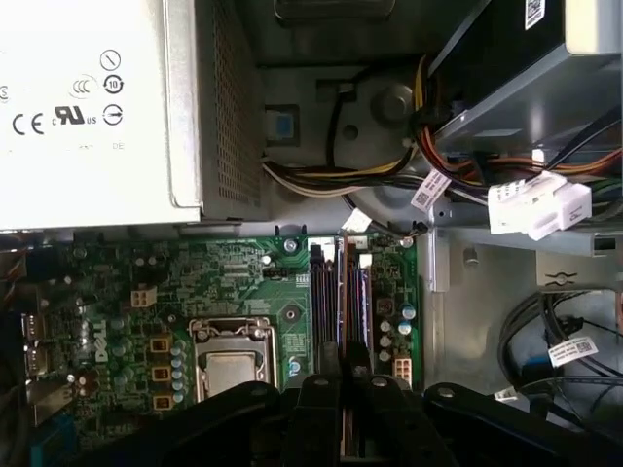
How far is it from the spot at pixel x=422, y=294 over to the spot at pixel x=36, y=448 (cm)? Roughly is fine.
24 cm.
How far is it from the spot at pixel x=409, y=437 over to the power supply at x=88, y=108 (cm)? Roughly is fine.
11 cm.
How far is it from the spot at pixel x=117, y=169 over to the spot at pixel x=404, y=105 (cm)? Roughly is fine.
20 cm.
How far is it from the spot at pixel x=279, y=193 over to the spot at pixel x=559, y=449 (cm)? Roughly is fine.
20 cm.
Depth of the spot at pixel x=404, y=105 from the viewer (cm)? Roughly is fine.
25 cm.
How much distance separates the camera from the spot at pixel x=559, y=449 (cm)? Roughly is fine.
8 cm.
